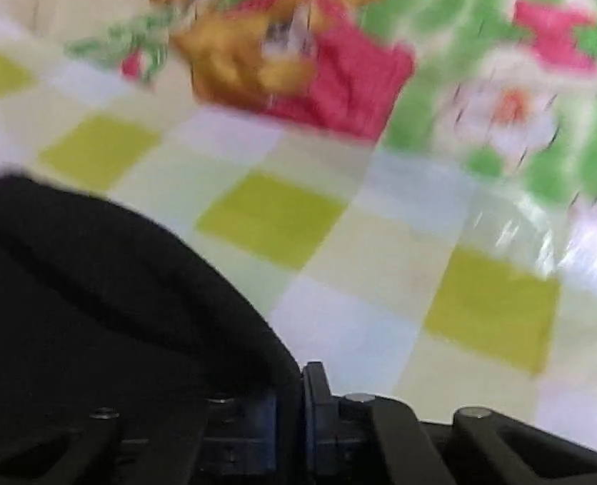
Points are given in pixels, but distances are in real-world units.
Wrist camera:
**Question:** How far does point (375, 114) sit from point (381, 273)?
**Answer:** 4.1 inches

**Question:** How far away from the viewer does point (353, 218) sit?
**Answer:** 9.7 inches

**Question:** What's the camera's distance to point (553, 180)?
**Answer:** 10.2 inches

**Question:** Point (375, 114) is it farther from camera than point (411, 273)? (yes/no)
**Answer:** Yes

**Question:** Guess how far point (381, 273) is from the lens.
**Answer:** 8.8 inches

